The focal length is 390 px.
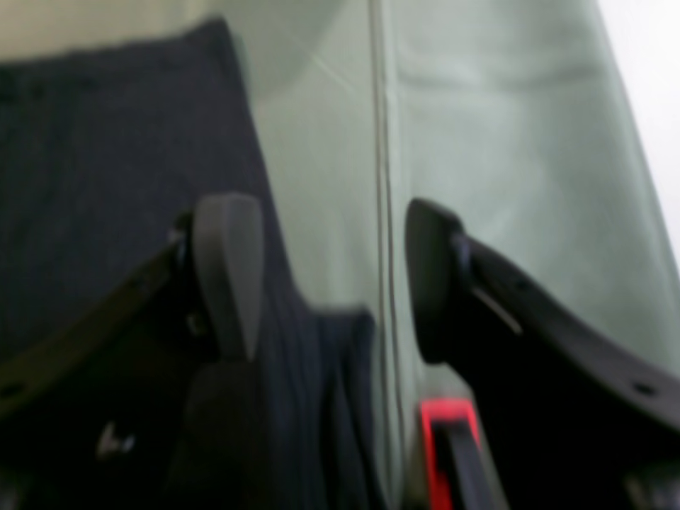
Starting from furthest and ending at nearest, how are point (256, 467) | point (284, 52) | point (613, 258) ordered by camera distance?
point (284, 52) → point (613, 258) → point (256, 467)

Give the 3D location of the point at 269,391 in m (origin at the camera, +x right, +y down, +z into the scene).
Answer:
(-0.038, 0.073, 0.207)

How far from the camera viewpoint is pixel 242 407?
20.4cm

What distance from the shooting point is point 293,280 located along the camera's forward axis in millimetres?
238

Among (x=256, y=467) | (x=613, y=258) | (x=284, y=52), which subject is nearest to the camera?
(x=256, y=467)

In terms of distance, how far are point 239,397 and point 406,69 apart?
24.3 cm

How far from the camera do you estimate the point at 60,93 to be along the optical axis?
0.872 ft

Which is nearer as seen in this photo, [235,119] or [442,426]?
[442,426]

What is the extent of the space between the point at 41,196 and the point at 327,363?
0.211 metres

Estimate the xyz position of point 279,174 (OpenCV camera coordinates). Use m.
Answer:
(-0.040, -0.053, 0.257)

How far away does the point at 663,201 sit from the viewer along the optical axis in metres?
0.248

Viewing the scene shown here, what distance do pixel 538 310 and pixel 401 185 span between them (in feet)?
0.635

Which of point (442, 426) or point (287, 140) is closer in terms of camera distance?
point (442, 426)

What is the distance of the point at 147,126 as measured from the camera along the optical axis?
260mm

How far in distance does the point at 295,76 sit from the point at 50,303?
21.6 centimetres

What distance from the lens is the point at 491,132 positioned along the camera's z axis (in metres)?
0.266

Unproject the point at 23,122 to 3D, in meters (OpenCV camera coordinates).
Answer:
(-0.216, -0.090, 0.258)

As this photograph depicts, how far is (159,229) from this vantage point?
242 mm

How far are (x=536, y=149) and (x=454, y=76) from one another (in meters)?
0.077

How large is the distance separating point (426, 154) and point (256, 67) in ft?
0.447

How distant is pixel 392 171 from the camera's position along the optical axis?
258 mm

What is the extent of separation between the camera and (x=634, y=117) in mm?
262

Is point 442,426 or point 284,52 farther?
point 284,52
